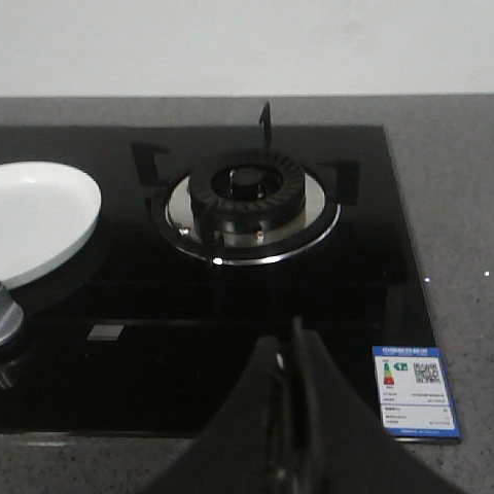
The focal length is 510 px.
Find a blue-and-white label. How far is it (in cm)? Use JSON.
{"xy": [416, 391], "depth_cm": 33.0}
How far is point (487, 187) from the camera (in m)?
0.521
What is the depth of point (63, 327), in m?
0.379
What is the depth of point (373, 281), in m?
0.409
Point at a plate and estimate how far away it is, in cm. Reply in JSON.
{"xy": [19, 225], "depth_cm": 46.7}
